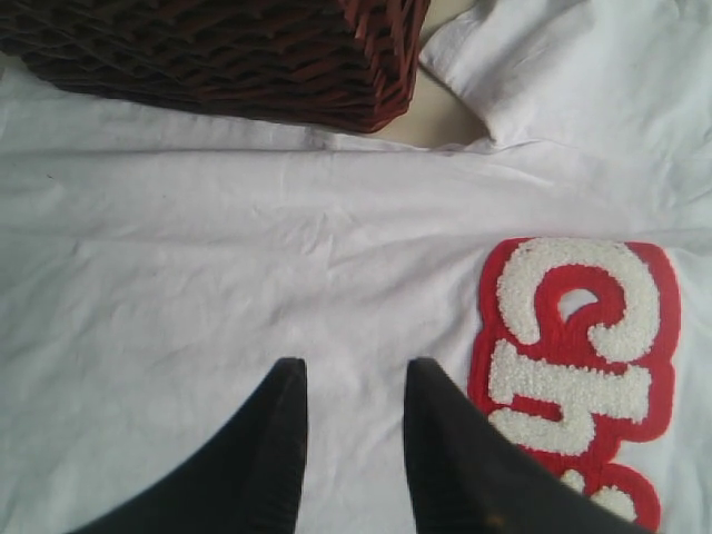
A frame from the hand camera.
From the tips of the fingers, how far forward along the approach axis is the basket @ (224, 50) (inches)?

6.7 in

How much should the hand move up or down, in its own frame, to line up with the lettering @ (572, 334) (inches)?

2.3 in down

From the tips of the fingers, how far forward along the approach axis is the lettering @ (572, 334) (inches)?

5.0 in

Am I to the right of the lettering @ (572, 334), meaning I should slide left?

no

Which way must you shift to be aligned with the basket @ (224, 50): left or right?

left

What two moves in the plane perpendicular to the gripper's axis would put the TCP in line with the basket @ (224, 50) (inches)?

2.3 in left, 2.6 in up

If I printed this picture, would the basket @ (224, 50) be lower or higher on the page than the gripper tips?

higher

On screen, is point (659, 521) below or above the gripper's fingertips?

below

